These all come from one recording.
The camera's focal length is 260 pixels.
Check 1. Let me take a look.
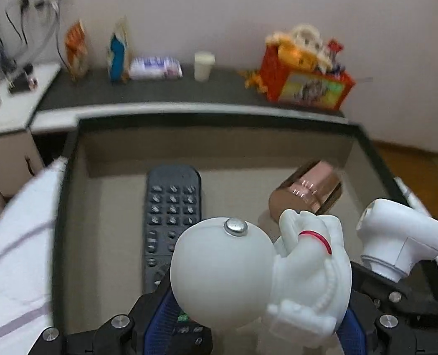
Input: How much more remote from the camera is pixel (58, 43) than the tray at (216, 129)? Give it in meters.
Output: 0.544 m
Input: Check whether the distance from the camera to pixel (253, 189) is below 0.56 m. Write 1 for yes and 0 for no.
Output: 1
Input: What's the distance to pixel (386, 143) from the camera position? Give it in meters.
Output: 1.579 m
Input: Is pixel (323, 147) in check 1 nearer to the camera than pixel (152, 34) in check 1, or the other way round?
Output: pixel (323, 147) in check 1
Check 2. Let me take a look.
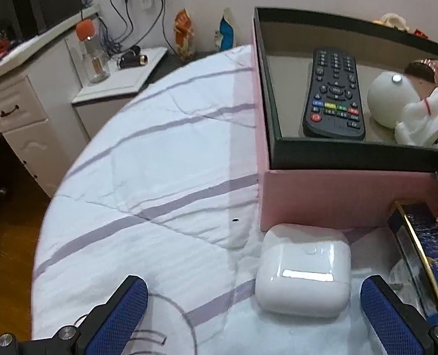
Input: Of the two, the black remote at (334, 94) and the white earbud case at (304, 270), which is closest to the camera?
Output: the white earbud case
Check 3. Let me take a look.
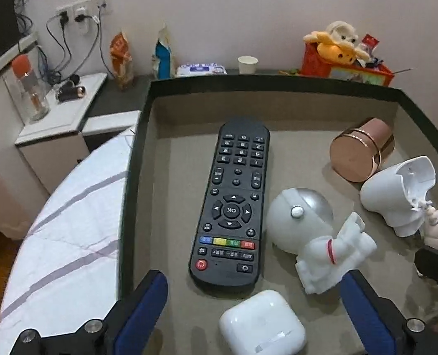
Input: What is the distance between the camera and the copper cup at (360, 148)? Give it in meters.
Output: 0.186 m
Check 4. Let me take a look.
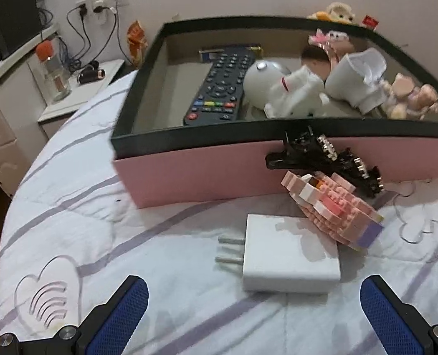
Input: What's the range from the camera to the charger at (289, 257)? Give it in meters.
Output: 0.119 m
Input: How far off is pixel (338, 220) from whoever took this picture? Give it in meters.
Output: 0.107 m
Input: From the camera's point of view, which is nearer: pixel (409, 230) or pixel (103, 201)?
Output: pixel (409, 230)
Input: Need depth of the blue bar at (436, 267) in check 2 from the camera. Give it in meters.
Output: 0.072 m
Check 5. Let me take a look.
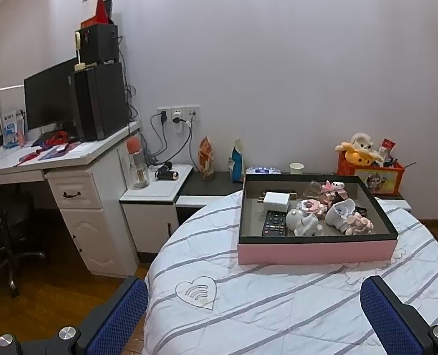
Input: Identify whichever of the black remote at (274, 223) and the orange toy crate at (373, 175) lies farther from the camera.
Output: the orange toy crate
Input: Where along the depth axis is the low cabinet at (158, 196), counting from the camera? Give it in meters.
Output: 1.216 m
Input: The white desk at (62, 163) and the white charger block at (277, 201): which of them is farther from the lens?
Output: the white desk
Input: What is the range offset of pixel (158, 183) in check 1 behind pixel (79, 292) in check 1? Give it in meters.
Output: 0.055 m
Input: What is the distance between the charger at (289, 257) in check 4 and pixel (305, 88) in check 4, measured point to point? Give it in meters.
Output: 0.117 m
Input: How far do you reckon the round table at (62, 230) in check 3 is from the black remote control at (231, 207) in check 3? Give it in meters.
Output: 0.144 m
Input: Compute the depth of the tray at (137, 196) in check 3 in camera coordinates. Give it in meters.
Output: 0.159 m
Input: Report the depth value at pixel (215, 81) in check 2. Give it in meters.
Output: 0.231 m
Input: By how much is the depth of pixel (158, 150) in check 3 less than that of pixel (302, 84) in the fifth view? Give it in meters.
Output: 0.992 m
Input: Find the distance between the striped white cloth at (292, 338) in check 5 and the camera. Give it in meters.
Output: 0.275 m
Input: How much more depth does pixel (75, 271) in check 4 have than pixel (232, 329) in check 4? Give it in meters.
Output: 0.025 m
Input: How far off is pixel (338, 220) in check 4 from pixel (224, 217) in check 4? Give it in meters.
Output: 0.072 m
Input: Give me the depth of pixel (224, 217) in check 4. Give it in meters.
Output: 0.158 m
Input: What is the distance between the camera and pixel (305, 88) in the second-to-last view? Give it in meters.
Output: 0.168 m
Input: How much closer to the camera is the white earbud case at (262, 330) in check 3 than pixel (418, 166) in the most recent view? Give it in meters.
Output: 1.148 m
